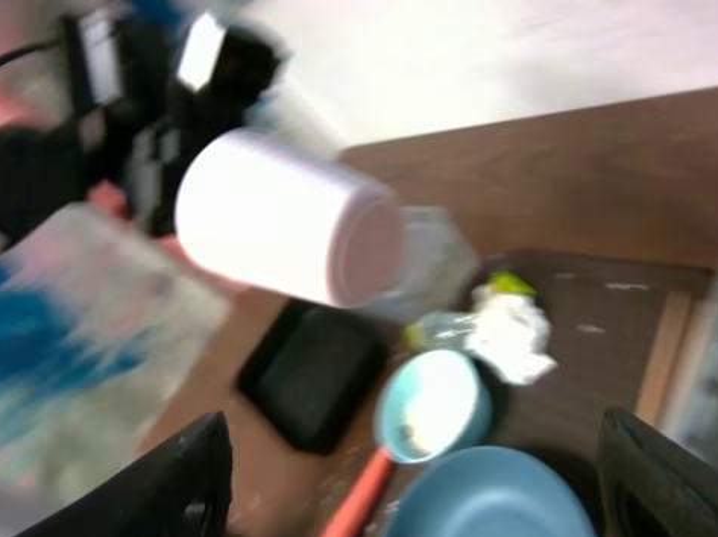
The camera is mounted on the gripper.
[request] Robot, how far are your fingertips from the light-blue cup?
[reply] approximately 44.9 cm
